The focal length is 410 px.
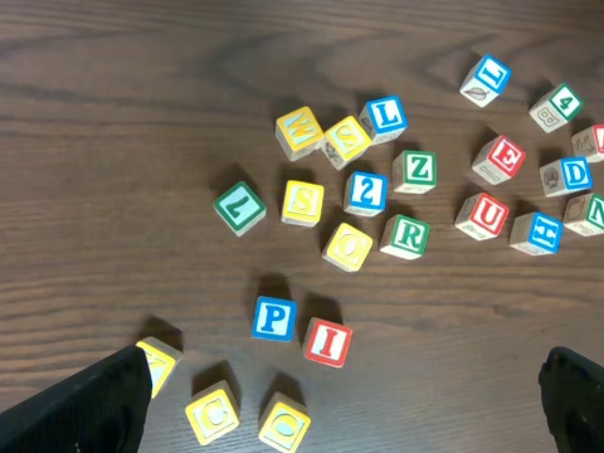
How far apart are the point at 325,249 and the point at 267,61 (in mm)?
181

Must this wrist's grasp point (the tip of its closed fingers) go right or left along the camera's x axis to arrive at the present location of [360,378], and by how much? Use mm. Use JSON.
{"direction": "right", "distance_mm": 42}

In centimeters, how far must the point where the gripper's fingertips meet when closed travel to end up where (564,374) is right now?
4.8

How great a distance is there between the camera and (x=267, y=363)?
0.337 meters

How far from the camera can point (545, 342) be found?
14.27 inches

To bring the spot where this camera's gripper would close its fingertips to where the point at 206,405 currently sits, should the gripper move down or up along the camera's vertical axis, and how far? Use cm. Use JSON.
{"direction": "down", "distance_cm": 9.5}

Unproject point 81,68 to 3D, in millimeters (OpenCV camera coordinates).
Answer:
(-184, -133, 360)

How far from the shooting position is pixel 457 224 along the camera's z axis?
36.5cm

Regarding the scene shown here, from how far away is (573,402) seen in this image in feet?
0.243

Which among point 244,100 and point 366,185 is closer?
point 366,185

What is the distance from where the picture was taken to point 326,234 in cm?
35.8

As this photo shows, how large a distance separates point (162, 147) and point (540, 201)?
0.356m

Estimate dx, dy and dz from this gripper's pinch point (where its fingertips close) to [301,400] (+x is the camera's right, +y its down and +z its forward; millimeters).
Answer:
(-8, 109, 240)

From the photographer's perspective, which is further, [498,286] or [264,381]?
[498,286]

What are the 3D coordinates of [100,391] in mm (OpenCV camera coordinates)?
(-39, 32, 83)

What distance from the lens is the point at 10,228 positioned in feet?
1.099

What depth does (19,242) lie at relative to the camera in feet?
1.096

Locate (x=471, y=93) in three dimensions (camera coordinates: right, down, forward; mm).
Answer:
(165, -130, 384)

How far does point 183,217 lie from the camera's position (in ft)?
1.144

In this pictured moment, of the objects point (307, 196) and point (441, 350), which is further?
point (441, 350)

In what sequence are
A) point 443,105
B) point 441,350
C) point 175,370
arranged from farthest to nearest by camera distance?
point 443,105, point 441,350, point 175,370

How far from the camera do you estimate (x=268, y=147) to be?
0.365 meters

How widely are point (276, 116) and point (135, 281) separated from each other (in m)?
0.182

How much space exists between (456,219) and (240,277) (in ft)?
0.661

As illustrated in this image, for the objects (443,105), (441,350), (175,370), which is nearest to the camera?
(175,370)

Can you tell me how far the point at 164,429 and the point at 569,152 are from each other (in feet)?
1.485
